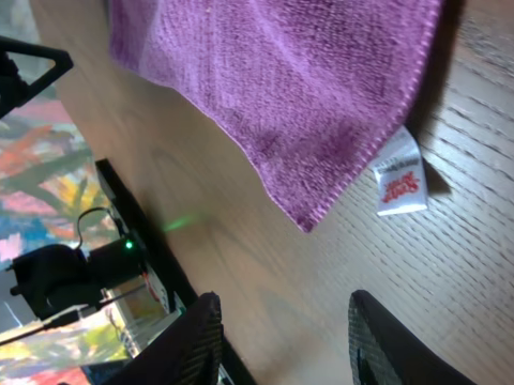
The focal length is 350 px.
Question: Scanning the camera image from right to left, does the small white tag at x=396, y=165 show up earlier than the gripper?
Answer: yes

Question: As the camera sees it, are both 'the gripper isn't right of the small white tag at x=396, y=165' and 'the small white tag at x=396, y=165 isn't left of the gripper' true?
Answer: yes

